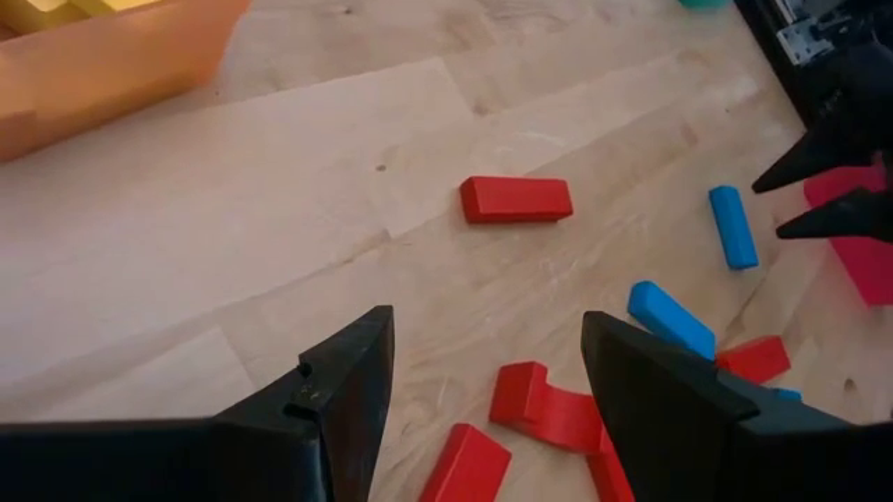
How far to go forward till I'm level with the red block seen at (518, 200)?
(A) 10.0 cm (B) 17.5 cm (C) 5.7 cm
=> B
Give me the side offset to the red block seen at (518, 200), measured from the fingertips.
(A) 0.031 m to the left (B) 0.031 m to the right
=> B
